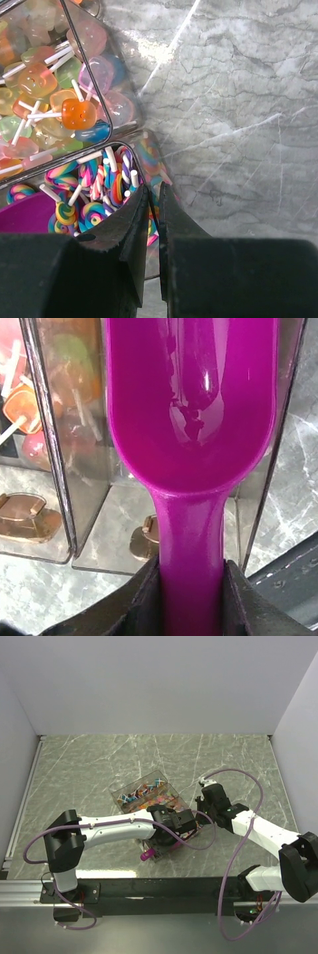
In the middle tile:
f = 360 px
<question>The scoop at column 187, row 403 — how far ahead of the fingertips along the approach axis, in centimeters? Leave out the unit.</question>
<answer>1.8</answer>
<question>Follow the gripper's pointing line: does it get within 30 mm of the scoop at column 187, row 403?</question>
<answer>no</answer>
